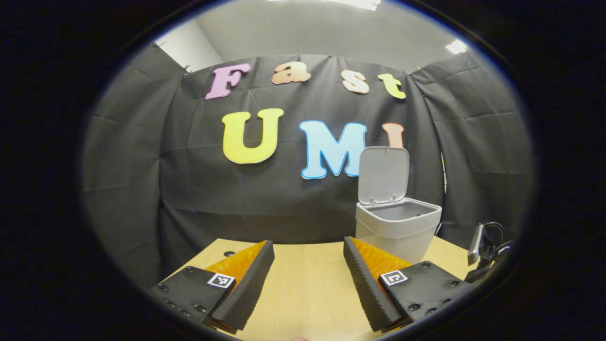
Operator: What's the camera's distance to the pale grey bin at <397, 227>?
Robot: 0.266 meters
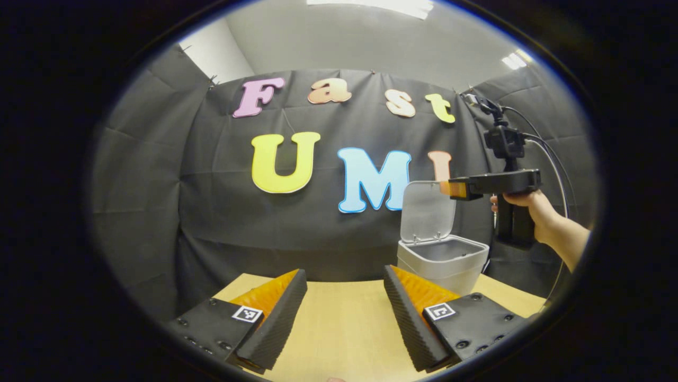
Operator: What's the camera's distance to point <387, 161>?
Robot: 0.810 meters
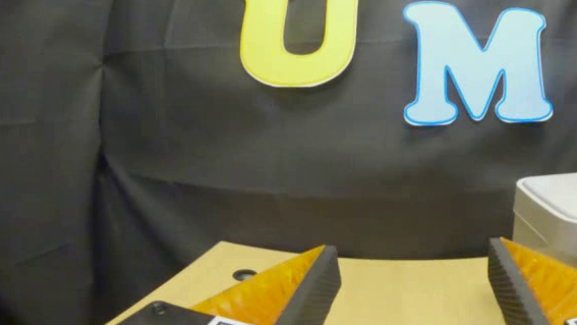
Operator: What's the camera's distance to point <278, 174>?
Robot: 0.830 meters
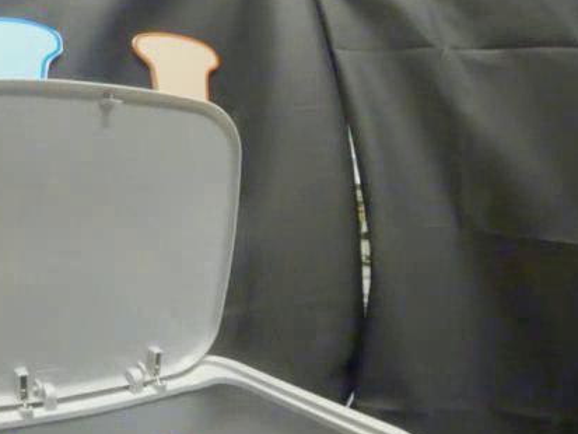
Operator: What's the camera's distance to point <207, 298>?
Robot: 0.300 meters
